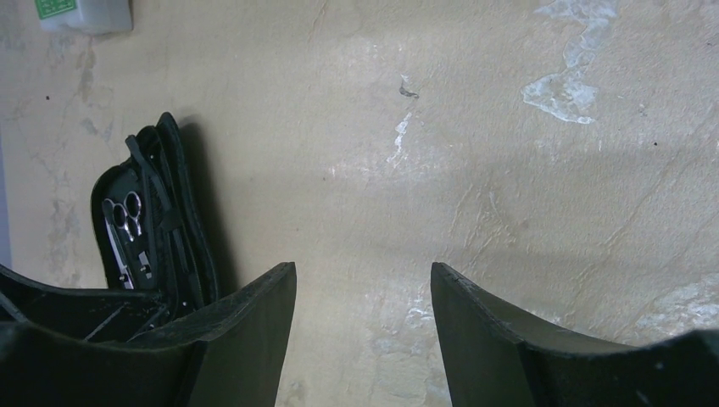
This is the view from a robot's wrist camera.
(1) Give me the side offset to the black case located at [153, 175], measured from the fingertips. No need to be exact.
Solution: Roughly 16 cm to the left.
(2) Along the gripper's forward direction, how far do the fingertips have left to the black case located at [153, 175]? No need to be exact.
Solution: The black case located at [153, 175]: 13 cm.
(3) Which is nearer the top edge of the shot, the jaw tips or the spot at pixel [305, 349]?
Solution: The jaw tips are closer to the top edge than the spot at pixel [305, 349].
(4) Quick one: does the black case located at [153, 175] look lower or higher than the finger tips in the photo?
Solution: The black case located at [153, 175] is higher in the photo.
